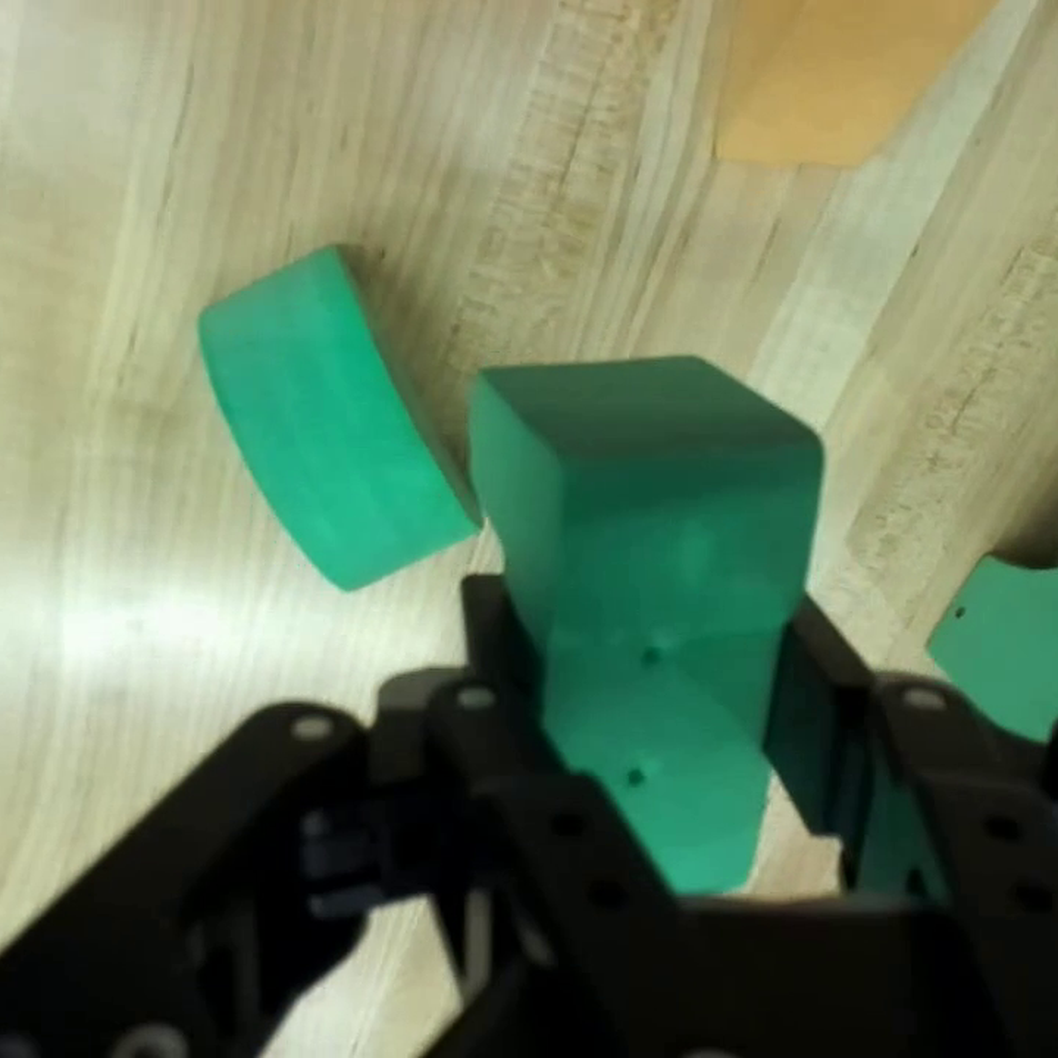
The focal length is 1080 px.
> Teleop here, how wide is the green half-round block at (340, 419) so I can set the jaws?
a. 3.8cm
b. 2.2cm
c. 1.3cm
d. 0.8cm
a. 3.8cm
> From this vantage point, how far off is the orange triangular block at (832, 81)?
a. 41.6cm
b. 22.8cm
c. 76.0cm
b. 22.8cm
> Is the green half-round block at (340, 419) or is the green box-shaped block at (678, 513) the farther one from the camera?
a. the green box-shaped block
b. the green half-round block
b. the green half-round block
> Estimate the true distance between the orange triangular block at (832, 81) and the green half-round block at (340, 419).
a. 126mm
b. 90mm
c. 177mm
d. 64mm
a. 126mm
